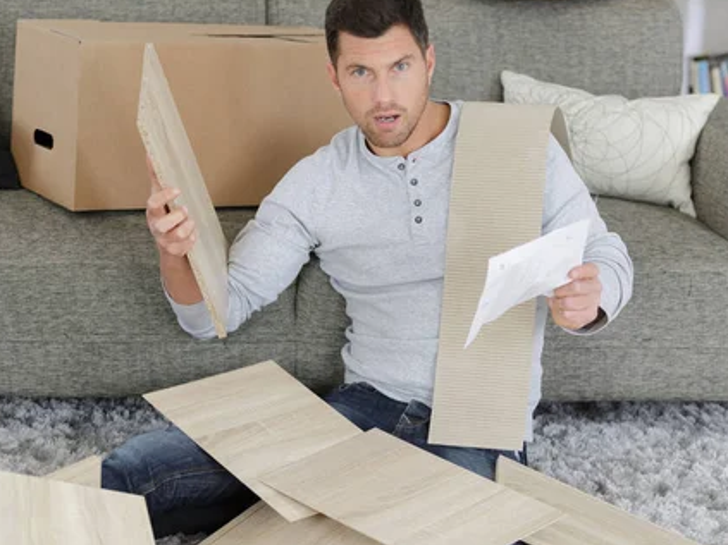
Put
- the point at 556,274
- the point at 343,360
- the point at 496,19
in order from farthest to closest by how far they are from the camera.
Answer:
the point at 496,19
the point at 343,360
the point at 556,274

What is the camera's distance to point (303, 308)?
2.48 metres

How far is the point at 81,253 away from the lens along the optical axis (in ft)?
8.15

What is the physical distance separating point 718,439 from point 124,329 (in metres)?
1.07

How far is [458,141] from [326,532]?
0.62 meters

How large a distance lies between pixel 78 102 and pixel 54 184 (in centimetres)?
18

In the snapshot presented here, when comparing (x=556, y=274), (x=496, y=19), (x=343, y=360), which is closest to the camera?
(x=556, y=274)

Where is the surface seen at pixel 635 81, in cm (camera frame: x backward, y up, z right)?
(-305, 40, 56)

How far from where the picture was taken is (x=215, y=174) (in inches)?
105

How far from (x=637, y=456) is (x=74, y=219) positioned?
1.08 meters

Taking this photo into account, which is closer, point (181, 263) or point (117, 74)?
point (181, 263)

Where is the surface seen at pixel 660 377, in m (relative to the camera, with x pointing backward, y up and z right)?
(-2.58, -0.18, 0.52)

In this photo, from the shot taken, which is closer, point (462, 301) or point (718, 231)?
point (462, 301)

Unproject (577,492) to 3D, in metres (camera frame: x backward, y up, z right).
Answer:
(-2.17, -0.33, 0.32)

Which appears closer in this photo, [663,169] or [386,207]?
[386,207]

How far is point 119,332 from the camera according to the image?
8.21ft

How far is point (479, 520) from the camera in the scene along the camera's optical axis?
1.93 metres

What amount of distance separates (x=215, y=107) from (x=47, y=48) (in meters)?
0.33

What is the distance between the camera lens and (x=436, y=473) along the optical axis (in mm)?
2033

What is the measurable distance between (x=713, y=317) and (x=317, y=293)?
0.69m

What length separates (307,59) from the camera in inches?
105

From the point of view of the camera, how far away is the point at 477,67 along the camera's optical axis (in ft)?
9.97

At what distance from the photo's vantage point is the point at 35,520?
1.65 meters
